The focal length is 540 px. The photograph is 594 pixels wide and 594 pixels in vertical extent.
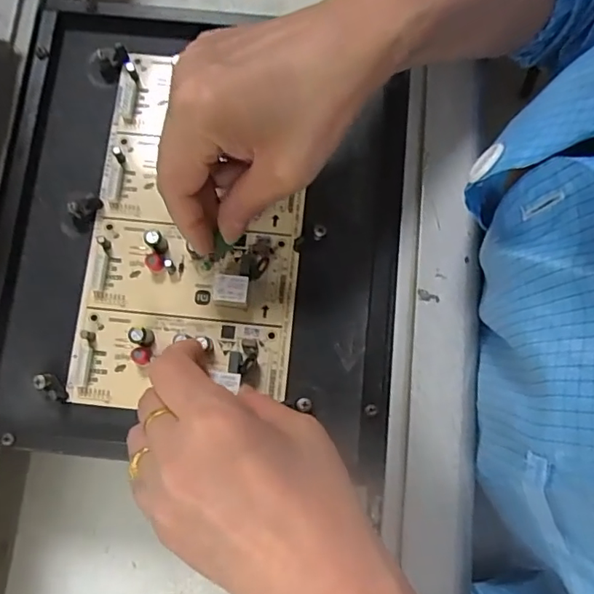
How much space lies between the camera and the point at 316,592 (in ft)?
0.647

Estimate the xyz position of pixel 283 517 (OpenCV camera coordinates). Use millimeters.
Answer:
(-5, 86, 203)

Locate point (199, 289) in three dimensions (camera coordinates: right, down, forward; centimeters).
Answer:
(-5.8, -0.4, 31.8)

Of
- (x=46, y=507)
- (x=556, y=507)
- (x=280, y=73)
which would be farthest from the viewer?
(x=46, y=507)

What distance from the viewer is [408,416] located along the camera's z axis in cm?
29.8

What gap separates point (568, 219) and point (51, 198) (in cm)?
28.3

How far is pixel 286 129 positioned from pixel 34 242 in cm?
17.8

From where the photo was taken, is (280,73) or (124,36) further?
(124,36)

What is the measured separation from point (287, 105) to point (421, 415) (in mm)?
178

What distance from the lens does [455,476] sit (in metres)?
0.288

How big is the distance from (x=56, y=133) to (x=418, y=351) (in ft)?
0.848

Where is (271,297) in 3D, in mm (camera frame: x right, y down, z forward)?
(-15, 0, 318)

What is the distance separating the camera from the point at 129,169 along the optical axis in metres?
0.335

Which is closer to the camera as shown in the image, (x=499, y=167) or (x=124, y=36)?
(x=499, y=167)

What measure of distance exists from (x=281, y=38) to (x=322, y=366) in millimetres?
169

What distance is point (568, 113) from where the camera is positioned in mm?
221

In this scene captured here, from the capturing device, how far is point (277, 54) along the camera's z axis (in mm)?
236

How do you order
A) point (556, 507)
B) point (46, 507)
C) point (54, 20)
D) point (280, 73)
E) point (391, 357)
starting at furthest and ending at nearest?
point (46, 507)
point (54, 20)
point (391, 357)
point (280, 73)
point (556, 507)

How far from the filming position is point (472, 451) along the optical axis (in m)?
0.289

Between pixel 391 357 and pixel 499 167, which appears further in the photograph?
pixel 391 357

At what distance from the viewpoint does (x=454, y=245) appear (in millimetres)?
317

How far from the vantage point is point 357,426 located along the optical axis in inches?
11.85

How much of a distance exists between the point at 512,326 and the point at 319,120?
128 millimetres
